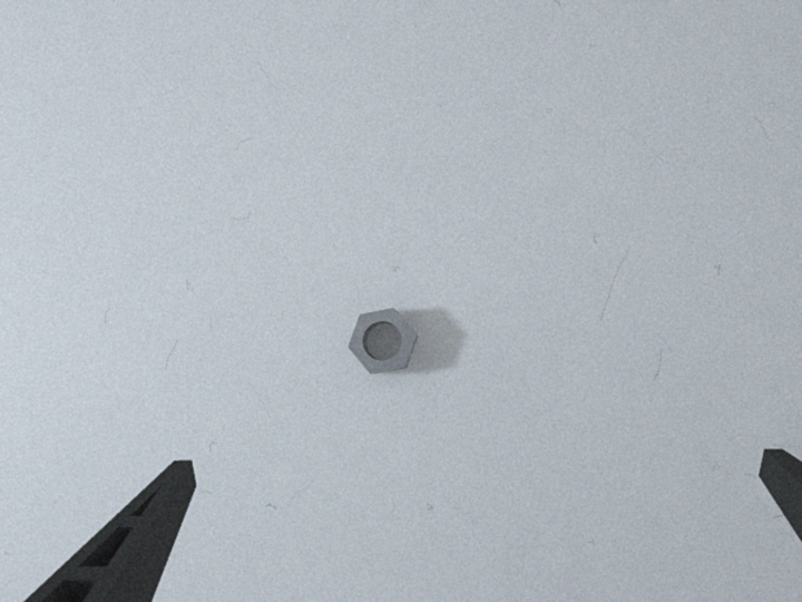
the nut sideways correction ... 2.8 cm to the left.
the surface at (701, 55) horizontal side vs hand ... Right.
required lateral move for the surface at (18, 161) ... Left.
